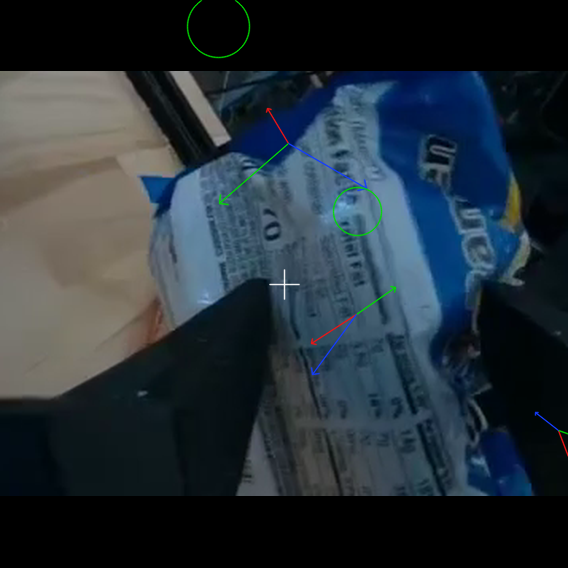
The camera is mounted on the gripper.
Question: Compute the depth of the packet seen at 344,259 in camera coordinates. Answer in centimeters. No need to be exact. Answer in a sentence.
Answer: In camera coordinates, the packet seen at 344,259 has a depth of 10 centimetres.

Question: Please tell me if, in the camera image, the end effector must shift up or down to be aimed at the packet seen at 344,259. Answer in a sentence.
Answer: To be aimed dead at the packet seen at 344,259, I should move in my camera view up.

